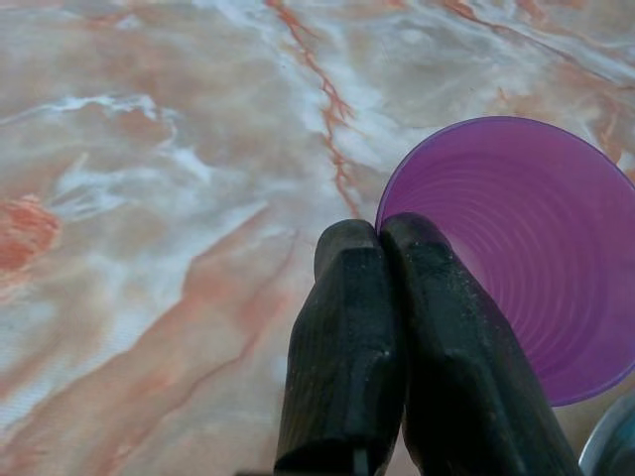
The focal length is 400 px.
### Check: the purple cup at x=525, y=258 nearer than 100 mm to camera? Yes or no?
No

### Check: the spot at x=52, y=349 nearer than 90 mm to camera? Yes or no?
No

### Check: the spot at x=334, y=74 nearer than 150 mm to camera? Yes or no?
No

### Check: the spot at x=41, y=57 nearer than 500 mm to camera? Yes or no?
Yes

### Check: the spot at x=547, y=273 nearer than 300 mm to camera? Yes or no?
Yes

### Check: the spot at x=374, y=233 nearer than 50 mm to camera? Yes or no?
No

